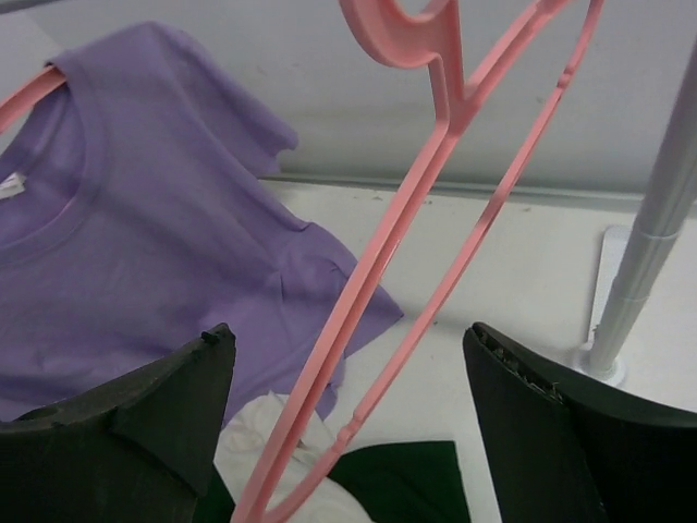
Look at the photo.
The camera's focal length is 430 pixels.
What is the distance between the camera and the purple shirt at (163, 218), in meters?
0.516 m.
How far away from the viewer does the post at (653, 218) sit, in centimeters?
It's 24.0 cm away.
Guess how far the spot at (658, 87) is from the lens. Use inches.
Close to 18.4 in.
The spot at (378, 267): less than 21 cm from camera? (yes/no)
Yes
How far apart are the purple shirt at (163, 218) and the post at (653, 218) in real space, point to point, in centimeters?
~48.7 cm
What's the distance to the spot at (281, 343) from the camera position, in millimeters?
The camera is 643 mm from the spot at (281, 343).
